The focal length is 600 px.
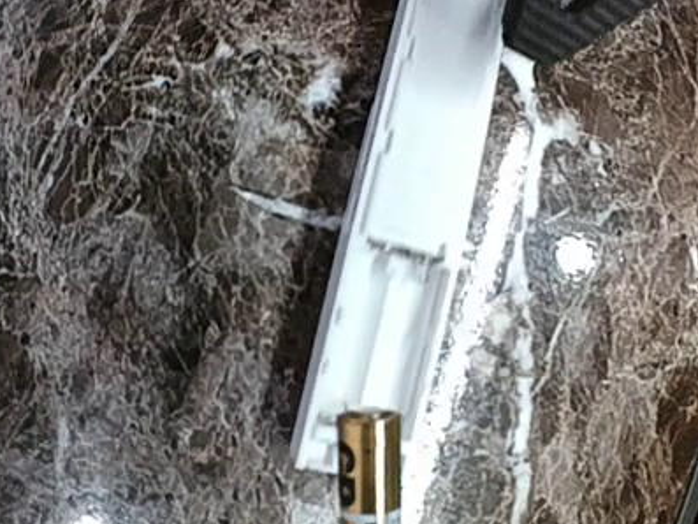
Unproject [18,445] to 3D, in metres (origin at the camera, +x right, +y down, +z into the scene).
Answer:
(-0.093, 0.052, 0.148)

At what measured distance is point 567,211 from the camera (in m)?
0.182

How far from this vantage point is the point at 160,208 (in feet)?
0.524

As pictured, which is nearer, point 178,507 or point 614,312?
point 178,507

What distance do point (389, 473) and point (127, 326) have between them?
3.76 inches

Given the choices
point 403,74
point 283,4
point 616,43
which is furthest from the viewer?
point 616,43

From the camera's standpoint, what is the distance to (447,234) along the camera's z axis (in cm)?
15.1

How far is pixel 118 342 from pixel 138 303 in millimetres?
12

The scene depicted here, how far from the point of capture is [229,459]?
6.27 inches

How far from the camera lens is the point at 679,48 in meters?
0.197

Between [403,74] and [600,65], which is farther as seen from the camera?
[600,65]

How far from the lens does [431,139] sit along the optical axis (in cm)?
15.1

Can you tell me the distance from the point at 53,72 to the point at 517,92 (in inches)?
5.60

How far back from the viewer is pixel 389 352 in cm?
15.4

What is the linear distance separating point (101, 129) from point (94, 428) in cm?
8.3

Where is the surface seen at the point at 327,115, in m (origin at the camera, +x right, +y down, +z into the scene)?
(-0.006, -0.042, 0.170)

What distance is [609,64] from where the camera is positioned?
0.621 ft

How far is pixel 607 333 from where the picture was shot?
18.3 centimetres

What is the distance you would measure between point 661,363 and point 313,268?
0.123 meters

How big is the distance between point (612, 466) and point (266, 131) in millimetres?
154

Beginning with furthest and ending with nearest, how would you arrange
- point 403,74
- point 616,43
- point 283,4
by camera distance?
1. point 616,43
2. point 283,4
3. point 403,74

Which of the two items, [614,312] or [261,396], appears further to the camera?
[614,312]

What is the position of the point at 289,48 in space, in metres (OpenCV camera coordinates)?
(-0.018, -0.062, 0.169)
